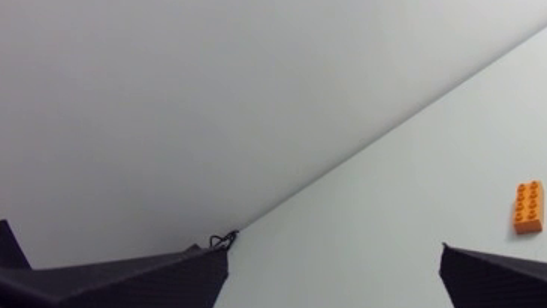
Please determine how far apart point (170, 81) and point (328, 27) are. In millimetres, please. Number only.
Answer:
396
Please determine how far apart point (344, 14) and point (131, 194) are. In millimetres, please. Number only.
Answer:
738
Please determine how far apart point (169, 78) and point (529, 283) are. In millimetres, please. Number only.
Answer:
834
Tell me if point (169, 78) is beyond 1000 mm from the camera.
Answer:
no
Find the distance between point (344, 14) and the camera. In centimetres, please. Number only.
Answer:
72.0
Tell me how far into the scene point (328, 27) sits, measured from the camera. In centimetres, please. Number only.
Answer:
73.4
